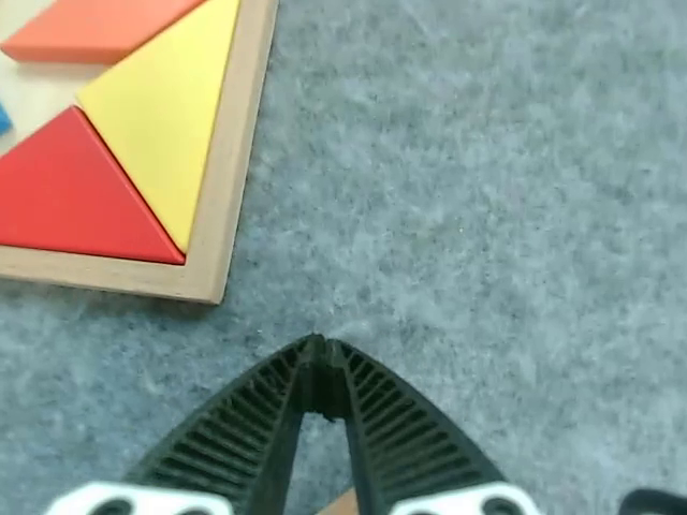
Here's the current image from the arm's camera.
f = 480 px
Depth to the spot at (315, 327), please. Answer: It's about 14.4 centimeters away.
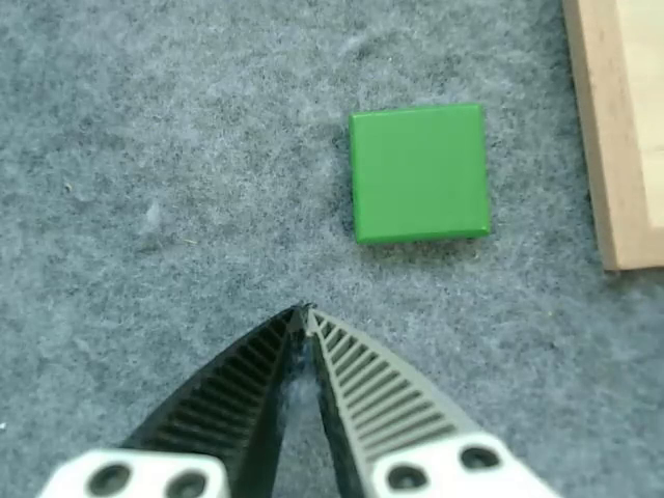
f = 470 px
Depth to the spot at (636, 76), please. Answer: It's about 12.4 centimeters away.
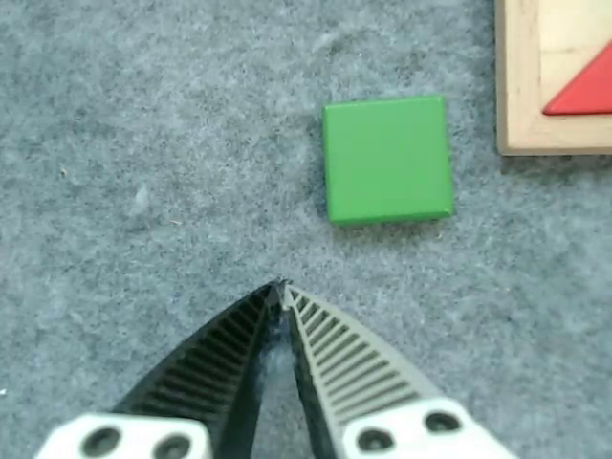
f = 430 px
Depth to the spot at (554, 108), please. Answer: It's about 11.8 centimeters away.
